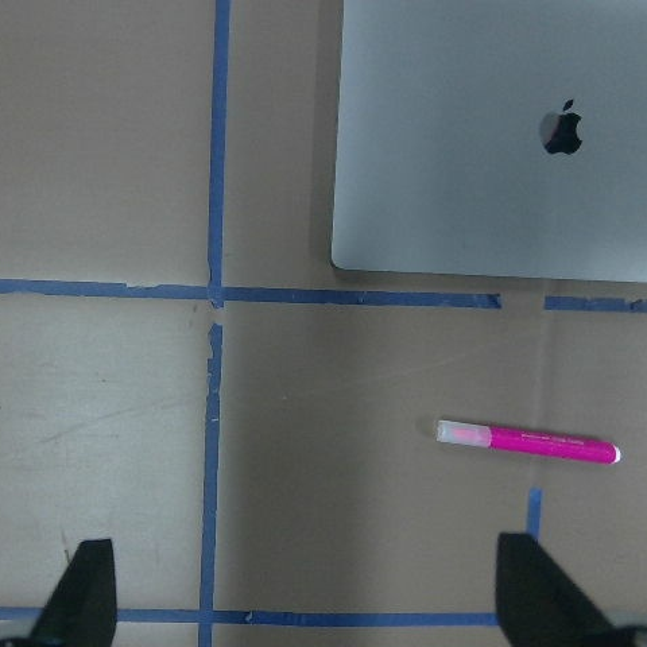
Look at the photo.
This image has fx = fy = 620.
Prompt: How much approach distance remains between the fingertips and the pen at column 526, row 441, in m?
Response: 0.290

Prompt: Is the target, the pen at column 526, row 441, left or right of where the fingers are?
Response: right

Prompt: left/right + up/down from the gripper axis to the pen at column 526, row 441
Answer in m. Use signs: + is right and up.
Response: 0.184, -0.059

